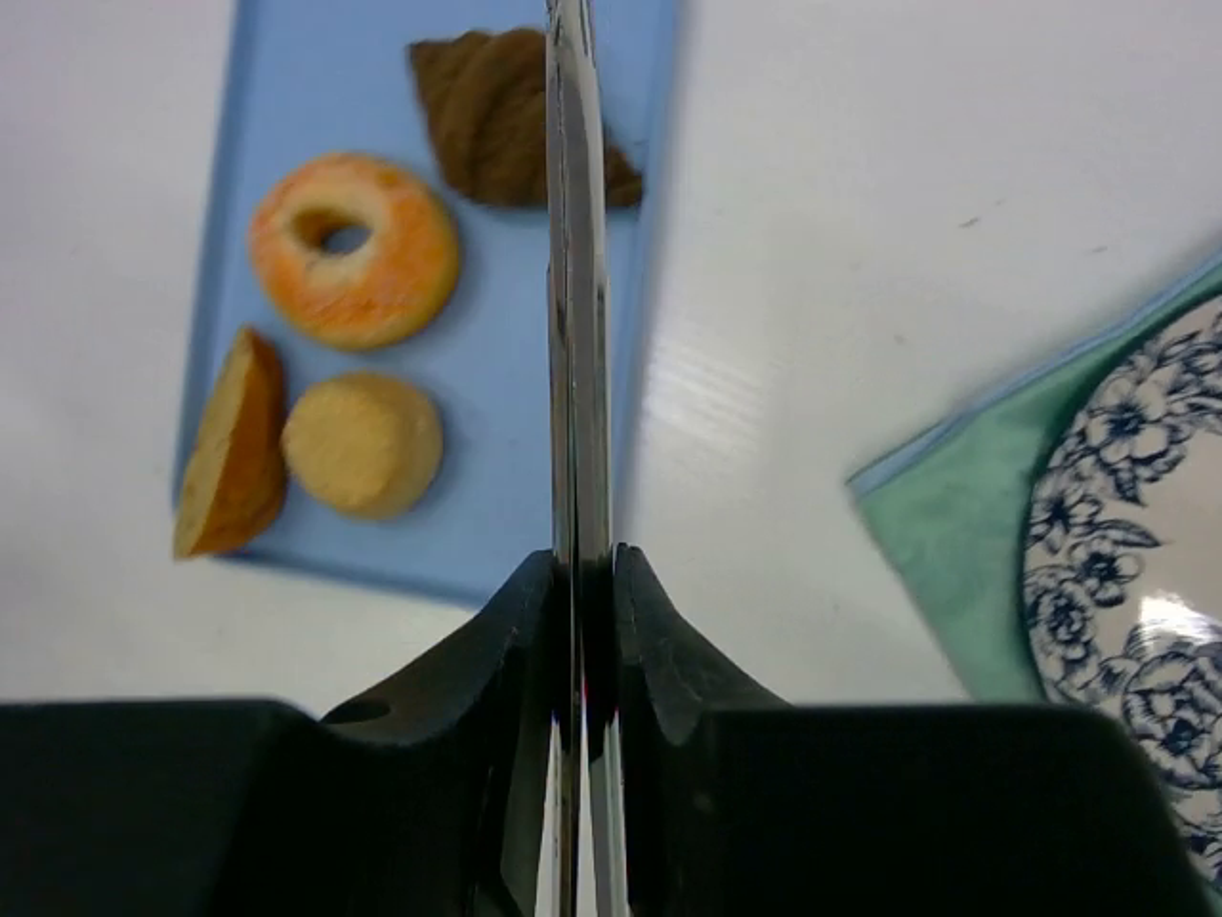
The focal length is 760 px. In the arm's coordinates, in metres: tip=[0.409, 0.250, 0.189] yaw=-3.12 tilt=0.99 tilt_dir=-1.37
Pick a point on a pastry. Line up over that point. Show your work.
Pastry: pixel (503, 119)
Where the gripper would land: (710, 547)
Gap right in the picture ~ -0.065 m
Gap up in the picture ~ 0.161 m
Picture right, in the arm's axes = (cos(yaw), sin(yaw)) = (cos(-3.12), sin(-3.12)) = (-1.000, -0.022)
Picture up, in the arm's axes = (-sin(yaw), cos(yaw)) = (0.022, -1.000)
Move = gap right * picture right + gap up * picture up = -0.065 * (-1.000, -0.022) + 0.161 * (0.022, -1.000) = (0.069, -0.160) m
Target = tip + move = (0.409, 0.250) + (0.069, -0.160) = (0.478, 0.090) m
Distance to move = sqrt(0.069**2 + (-0.160)**2) = 0.174 m
Already lined up (within 0.02 m)? 0.174 >= 0.02, so no
